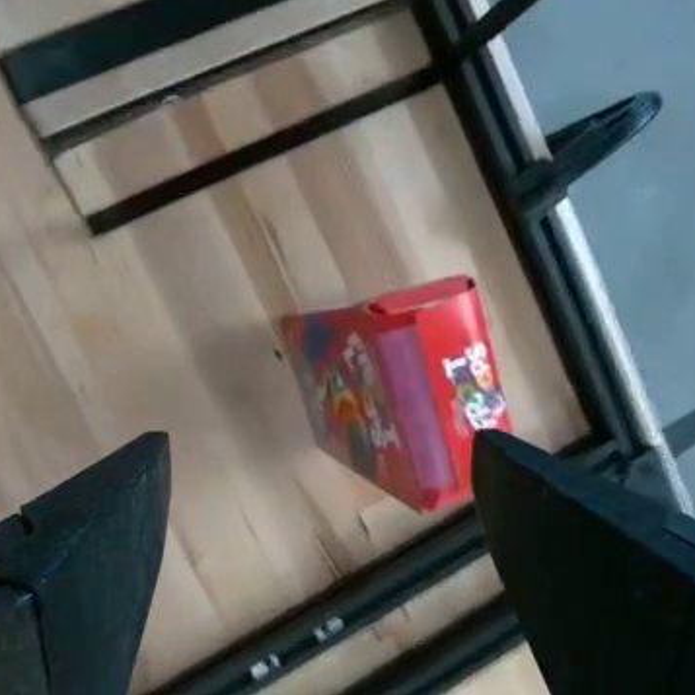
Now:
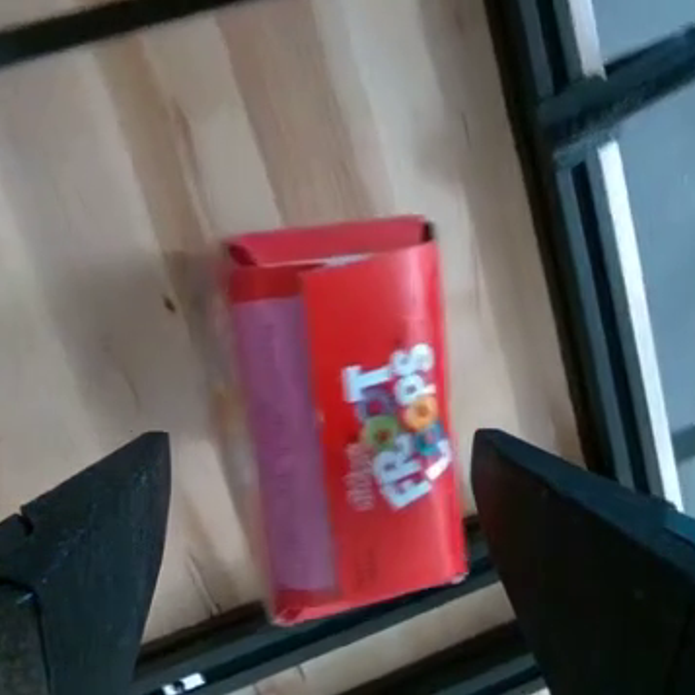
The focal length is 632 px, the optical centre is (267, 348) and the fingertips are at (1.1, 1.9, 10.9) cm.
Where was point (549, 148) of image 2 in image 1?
[521, 211]
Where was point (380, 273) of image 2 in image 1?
[452, 307]
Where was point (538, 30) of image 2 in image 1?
[498, 135]
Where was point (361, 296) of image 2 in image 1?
[444, 321]
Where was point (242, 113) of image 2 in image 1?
[310, 219]
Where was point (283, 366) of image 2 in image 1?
[410, 364]
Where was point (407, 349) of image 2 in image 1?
[472, 346]
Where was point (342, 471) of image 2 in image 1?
[450, 416]
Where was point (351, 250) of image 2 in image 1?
[434, 297]
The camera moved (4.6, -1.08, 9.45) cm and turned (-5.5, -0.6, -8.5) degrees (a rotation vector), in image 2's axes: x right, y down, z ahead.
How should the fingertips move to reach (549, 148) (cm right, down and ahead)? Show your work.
Match in image 1: (521, 211)
Lens distortion: small
With the camera's turn undone = (521, 211) rotated by (5.5, 0.6, 8.5) degrees = (557, 187)
Parallax in y = 187 - 148 = 39 px
Pixels from centre = 187 - 348 = -161 px
Depth = (focal length × move down - pixels from centre × move ahead) / parallax = (632 × (-1.08) - (-161) × 9.45) / 39 = (-682.56 - (-1521.45)) / 39 = 838.89 / 39 = 21.5 cm
Right of the camera = (x - centre x) × depth / focal length = (549 - 267) × 21.5 / 632 = 9.6 cm
Down from the camera = (y - centre y) × depth / focal length = (148 - 348) × 21.5 / 632 = -6.8 cm
From the fingertips = (right, down, depth) - fingertips = (9.6, -6.8, 21.5) - (1.1, 1.9, 10.9) = (8.5, -8.7, 10.6) cm
Between the fingers? no
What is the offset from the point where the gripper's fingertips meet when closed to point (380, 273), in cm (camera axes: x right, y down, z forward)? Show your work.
Match in image 1: (452, 307)
Lens distortion: small
With the camera's turn undone = (452, 307) rotated by (5.5, 0.6, 8.5) degrees = (469, 274)
Parallax in x = 469 - 380 = 89 px
Pixels from centre = 469 - 267 = 202 px
Depth = (focal length × move right - pixels from centre × move ahead) / parallax = (632 × 4.6 - 202 × 9.45) / 89 = (2907.2 - 1908.9) / 89 = 998.3 / 89 = 11.2 cm
Right of the camera = (x - centre x) × depth / focal length = (380 - 267) × 11.2 / 632 = 2.0 cm
Down from the camera = (y - centre y) × depth / focal length = (273 - 348) × 11.2 / 632 = -1.3 cm
From the fingertips = (right, down, depth) - fingertips = (2.0, -1.3, 11.2) - (1.1, 1.9, 10.9) = (0.9, -3.2, 0.3) cm
Between the fingers? no
